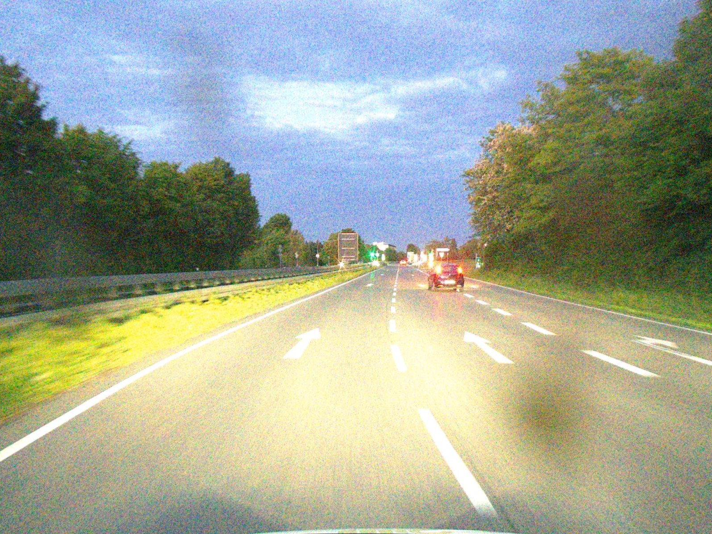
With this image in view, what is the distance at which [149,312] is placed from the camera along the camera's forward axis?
1452 cm

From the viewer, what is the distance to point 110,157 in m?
45.6

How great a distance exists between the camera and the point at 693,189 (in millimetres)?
27363

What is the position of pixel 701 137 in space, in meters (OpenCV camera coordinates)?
(14.83, -5.32, 30.85)

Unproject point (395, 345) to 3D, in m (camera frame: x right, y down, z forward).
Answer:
(0.74, 1.40, 13.41)

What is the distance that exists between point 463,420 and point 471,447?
3.89 ft

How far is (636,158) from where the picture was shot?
101ft

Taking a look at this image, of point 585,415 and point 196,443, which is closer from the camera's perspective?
point 196,443

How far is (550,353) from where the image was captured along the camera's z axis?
12.5m

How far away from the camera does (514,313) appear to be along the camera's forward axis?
2247 centimetres

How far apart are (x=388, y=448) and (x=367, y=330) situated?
995 centimetres

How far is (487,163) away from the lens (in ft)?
244

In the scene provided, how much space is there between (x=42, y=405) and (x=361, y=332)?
898 centimetres

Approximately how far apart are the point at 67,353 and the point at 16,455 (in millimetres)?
3511

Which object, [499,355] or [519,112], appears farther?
[519,112]

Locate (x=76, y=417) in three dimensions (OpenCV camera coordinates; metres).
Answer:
(-2.70, 1.38, 6.96)

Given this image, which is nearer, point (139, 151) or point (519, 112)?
point (139, 151)

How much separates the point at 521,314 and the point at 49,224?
101ft

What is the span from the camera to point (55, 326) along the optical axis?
32.0 ft

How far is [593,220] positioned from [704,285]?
17.5 metres

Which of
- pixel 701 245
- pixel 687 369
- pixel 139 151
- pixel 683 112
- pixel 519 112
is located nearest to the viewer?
pixel 687 369

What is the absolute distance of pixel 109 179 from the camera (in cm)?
4673

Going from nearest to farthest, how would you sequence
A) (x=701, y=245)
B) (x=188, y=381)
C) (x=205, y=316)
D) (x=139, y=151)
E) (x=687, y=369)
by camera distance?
(x=188, y=381)
(x=687, y=369)
(x=205, y=316)
(x=701, y=245)
(x=139, y=151)
